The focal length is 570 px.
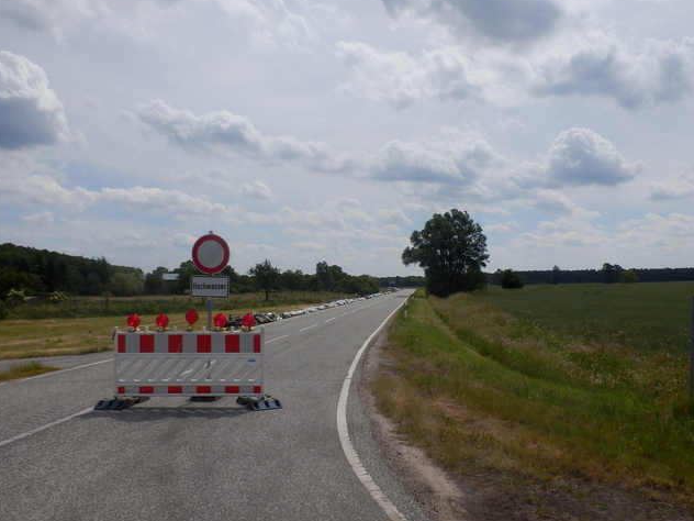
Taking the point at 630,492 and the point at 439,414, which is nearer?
the point at 630,492

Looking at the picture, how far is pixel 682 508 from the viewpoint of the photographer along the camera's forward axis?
195 inches

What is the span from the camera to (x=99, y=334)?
88.5ft

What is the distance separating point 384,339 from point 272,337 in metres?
4.39

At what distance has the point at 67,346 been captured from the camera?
68.1 feet

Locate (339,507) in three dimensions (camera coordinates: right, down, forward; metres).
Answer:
(-0.06, 2.10, 4.81)

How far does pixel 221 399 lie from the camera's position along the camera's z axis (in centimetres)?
985

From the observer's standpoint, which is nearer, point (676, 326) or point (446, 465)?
point (446, 465)

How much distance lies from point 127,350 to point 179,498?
4974 millimetres

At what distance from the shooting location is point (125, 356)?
30.9 feet

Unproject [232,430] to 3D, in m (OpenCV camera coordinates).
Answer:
(-1.51, 2.25, 7.52)

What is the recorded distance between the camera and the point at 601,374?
1364cm

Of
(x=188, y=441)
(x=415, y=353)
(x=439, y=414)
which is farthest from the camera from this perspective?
(x=415, y=353)

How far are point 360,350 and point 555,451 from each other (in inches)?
462

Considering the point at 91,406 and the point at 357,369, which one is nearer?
the point at 91,406

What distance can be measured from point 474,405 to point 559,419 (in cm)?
134

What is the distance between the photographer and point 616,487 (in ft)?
17.9

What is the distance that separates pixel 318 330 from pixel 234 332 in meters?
17.0

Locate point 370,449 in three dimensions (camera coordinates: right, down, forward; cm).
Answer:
(28, 224, 672)

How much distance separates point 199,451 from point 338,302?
63.2 meters

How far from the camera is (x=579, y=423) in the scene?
811 cm

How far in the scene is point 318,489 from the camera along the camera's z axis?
207 inches

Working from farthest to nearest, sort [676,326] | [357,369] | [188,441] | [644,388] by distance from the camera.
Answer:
[676,326], [357,369], [644,388], [188,441]
